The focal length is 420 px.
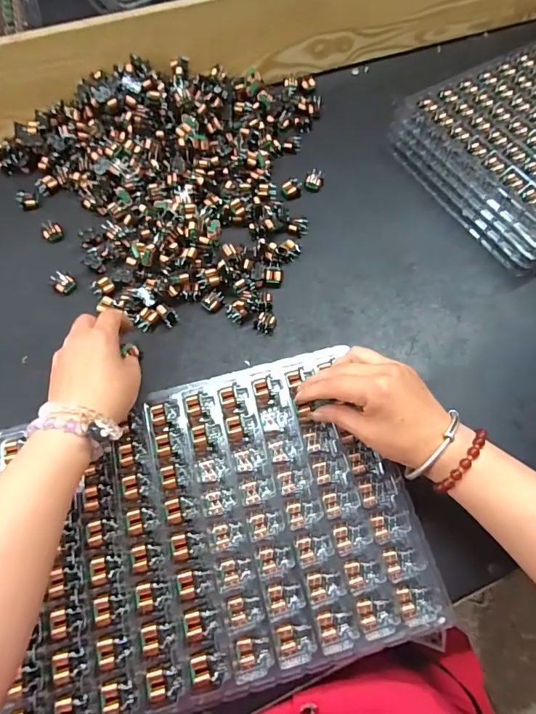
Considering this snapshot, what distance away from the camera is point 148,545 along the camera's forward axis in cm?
32.9

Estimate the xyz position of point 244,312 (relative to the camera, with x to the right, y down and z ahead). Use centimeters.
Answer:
(-2.5, -4.7, 43.2)

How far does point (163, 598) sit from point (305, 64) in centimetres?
67.0

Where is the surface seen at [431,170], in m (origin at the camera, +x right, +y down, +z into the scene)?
(0.202, -0.230, 0.512)

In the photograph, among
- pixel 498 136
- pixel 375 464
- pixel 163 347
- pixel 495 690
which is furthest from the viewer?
pixel 495 690

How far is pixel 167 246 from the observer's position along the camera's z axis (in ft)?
1.455

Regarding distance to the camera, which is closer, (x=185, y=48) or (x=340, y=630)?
(x=340, y=630)

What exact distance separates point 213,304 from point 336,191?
0.230m

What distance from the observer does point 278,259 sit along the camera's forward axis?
0.463 metres

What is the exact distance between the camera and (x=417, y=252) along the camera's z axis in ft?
1.613

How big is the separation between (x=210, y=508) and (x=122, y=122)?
446mm

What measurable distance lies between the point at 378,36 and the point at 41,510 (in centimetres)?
70.9

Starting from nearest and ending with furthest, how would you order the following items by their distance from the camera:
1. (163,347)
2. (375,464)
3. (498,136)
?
(375,464), (163,347), (498,136)

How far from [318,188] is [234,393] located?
29.4 cm

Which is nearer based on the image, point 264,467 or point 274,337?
point 264,467

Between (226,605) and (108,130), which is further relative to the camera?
(108,130)

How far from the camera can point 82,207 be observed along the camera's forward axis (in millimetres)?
503

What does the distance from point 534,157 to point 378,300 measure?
245 millimetres

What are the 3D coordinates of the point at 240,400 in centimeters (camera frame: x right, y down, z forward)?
(-2.6, 4.0, 38.1)

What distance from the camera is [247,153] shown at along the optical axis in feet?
1.667

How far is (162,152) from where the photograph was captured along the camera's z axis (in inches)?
19.49

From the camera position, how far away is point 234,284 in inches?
17.27

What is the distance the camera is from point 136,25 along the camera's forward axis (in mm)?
479
